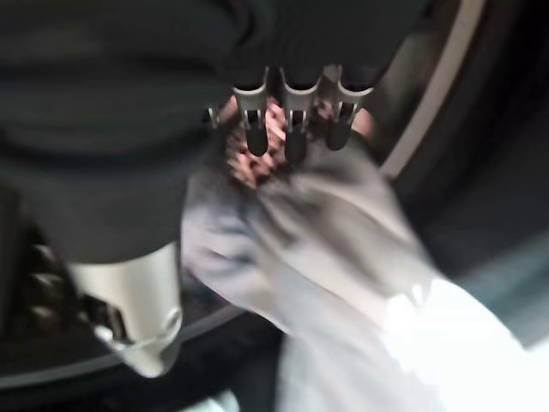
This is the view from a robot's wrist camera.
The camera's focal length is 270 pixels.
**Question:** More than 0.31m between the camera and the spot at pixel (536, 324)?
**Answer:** no

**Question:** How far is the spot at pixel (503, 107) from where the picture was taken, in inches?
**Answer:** 5.5in

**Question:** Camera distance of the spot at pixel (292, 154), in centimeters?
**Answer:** 14.4cm

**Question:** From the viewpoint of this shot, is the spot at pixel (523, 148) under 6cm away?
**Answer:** no

